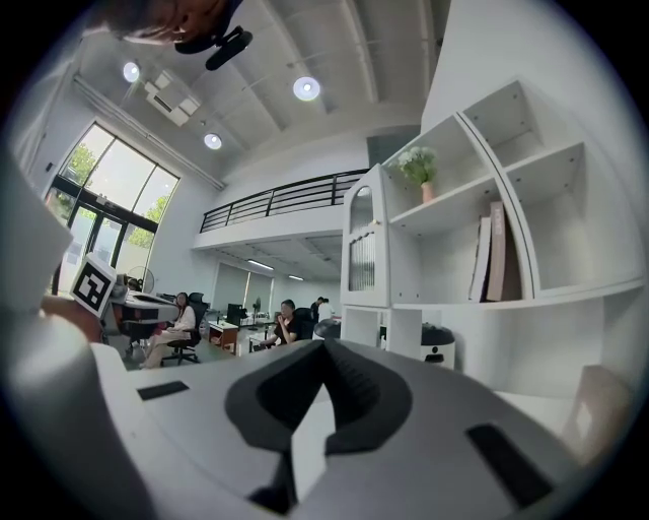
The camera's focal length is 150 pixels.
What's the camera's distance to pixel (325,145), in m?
3.188

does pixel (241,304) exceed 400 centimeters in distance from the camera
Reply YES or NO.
YES.

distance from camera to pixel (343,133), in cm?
297.7

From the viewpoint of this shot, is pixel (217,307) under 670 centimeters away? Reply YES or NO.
YES.

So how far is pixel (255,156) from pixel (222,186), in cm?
154.2

